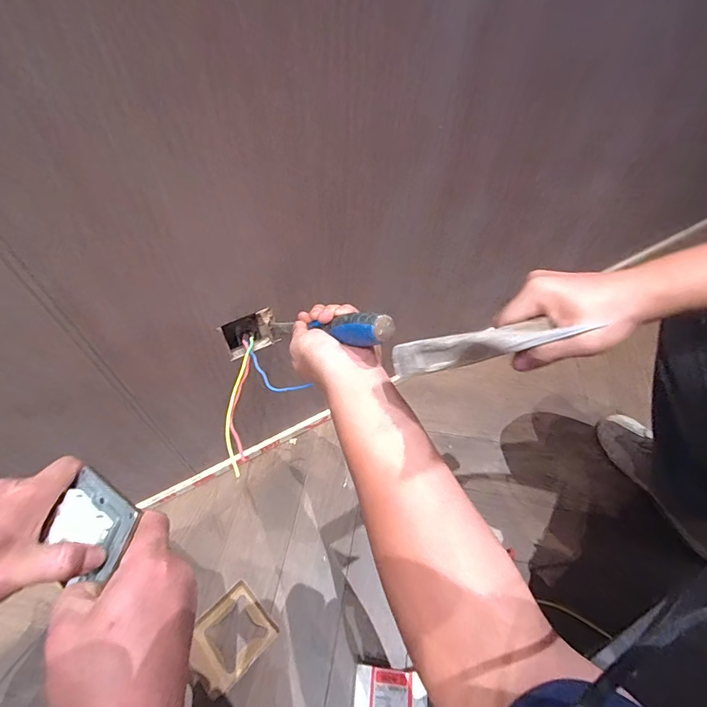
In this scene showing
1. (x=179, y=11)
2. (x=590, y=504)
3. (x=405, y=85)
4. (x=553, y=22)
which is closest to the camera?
(x=179, y=11)

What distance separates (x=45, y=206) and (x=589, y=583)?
84.8 cm

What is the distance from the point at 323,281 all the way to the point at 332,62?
0.822ft

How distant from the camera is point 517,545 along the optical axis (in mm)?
660

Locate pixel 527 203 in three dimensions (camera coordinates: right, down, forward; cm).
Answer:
(32.4, -27.9, 72.8)

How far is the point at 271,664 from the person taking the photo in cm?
56.0

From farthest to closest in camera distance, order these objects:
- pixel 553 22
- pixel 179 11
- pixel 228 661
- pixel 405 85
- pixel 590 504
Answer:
pixel 590 504 → pixel 228 661 → pixel 553 22 → pixel 405 85 → pixel 179 11

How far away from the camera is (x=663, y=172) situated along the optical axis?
765mm

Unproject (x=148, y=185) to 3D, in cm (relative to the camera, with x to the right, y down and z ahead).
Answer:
(-18.2, -14.9, 34.8)

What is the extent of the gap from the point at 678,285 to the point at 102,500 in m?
0.51

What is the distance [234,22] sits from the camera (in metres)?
0.30

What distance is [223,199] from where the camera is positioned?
1.273ft

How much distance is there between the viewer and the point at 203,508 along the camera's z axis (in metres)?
0.69

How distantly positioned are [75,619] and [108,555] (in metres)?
0.06

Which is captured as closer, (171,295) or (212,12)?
(212,12)

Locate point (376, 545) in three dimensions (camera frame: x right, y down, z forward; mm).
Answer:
(18, 151, 309)

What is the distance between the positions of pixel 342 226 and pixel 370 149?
3.80 inches

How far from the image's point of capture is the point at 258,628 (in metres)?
0.59

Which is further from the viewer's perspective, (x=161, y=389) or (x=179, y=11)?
(x=161, y=389)

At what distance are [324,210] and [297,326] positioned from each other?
0.14 meters

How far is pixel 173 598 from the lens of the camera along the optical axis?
0.27 metres

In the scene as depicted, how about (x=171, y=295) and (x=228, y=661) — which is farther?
(x=228, y=661)

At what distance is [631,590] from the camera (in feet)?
2.00
